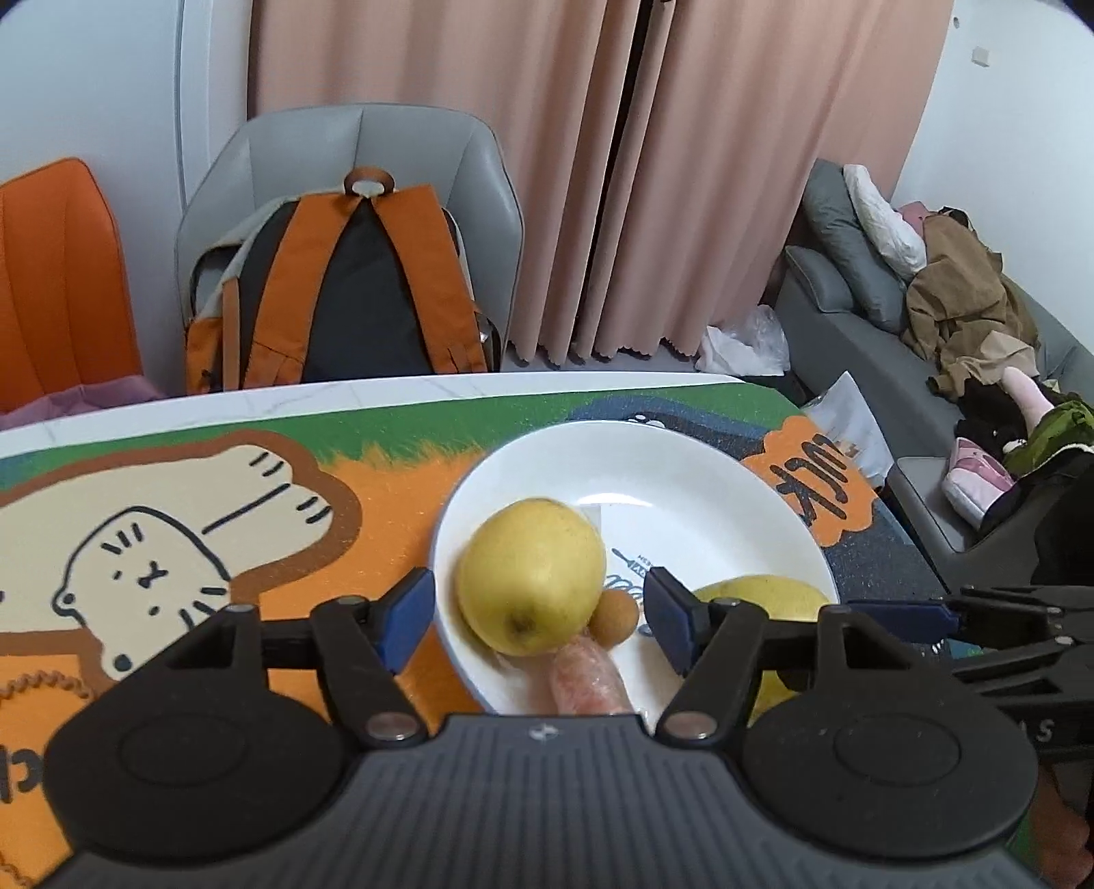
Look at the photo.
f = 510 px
[request] Moving sideways, through which edge could the backpack at [332, 285] leave the frame only after the longer trip: right or left?
(A) left (B) right
[reply] B
[request] Pushing it away from the image centre, which direction does the backpack at [332, 285] go: left or right?
(A) left (B) right
[reply] A
